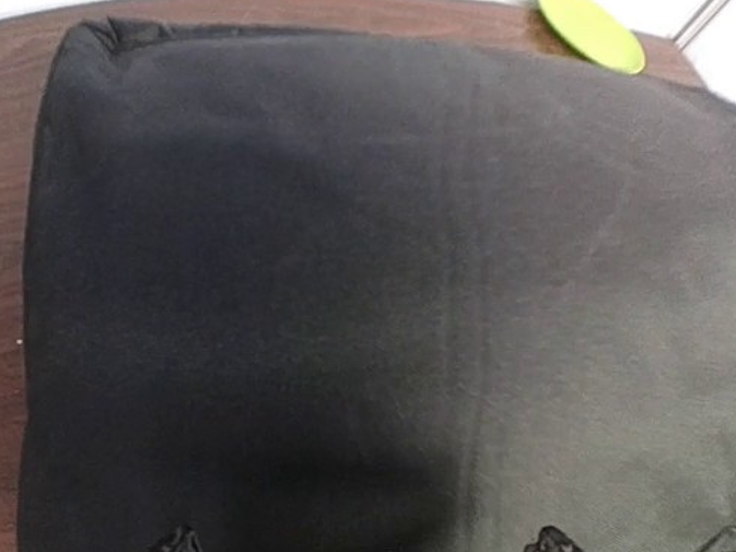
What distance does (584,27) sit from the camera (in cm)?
52.1

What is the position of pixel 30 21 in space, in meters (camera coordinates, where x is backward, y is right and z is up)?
(-0.317, -0.274, 0.212)

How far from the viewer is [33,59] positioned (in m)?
0.302

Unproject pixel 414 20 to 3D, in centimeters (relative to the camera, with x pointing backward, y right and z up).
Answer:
(-43.6, 4.4, 24.1)

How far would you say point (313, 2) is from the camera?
409mm

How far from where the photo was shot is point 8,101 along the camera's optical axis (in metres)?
0.282

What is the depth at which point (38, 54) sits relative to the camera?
1.002 ft

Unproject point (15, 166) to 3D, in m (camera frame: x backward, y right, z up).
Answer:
(-0.267, -0.225, 0.073)

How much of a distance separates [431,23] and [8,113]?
14.59 inches

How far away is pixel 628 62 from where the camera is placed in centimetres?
51.0

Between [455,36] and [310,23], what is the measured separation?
0.458ft

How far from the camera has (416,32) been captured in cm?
42.6

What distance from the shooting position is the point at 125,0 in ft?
1.162

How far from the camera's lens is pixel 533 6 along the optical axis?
0.550 meters

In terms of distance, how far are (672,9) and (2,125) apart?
83.7 centimetres
